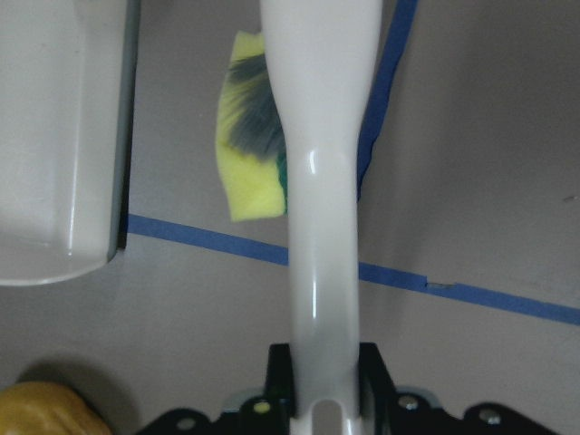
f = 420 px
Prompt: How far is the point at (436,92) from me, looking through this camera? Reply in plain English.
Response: The distance between the camera and the point at (436,92) comes out to 21.1 cm.

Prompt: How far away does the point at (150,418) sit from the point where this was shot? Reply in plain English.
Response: The range from the camera to the point at (150,418) is 24.3 cm.

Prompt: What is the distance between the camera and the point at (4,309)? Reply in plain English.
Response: The z-distance from the camera to the point at (4,309) is 22.4 cm.

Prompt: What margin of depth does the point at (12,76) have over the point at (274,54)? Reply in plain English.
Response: Measured from the camera, the point at (12,76) sits behind the point at (274,54) by 5.8 cm.

